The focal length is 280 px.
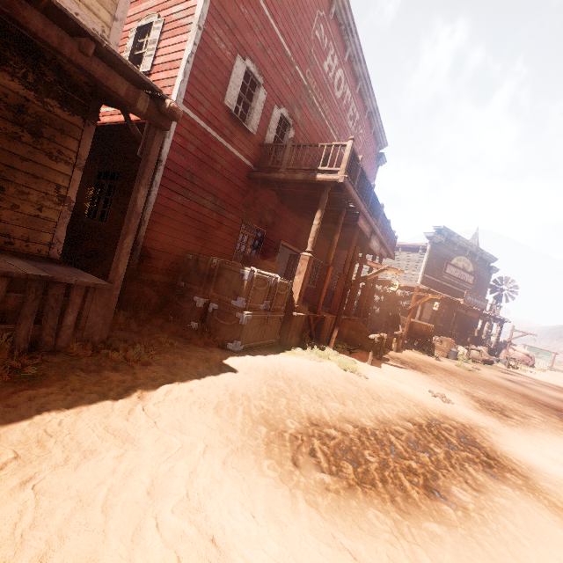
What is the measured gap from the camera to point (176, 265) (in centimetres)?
753

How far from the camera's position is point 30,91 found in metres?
4.33

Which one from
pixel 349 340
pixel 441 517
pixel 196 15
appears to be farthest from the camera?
pixel 349 340

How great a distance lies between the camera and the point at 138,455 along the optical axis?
2.37 m

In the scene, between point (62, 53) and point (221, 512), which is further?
point (62, 53)

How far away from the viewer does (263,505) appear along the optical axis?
2207 millimetres

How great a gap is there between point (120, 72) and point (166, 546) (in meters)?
5.05

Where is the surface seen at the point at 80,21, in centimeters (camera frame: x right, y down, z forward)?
(-206, -267, 289)

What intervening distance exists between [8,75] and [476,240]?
5791 cm

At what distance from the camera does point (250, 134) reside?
28.5ft

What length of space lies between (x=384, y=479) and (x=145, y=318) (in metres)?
5.58

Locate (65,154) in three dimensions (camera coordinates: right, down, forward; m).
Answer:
(-3.74, -2.20, 4.88)

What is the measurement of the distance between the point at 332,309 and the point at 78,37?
981 cm

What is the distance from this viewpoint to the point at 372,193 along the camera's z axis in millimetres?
10109

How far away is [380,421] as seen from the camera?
4492 millimetres

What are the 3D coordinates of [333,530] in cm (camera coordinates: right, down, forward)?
(40, 191, 216)

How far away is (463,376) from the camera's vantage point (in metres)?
11.4

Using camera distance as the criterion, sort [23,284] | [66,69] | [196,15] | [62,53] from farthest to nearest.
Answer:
[196,15], [66,69], [23,284], [62,53]

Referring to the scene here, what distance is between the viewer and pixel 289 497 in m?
2.37

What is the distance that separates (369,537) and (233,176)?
8.45m

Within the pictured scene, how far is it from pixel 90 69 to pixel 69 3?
2.61 meters

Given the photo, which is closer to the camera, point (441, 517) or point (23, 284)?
point (441, 517)

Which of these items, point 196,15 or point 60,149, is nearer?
point 60,149
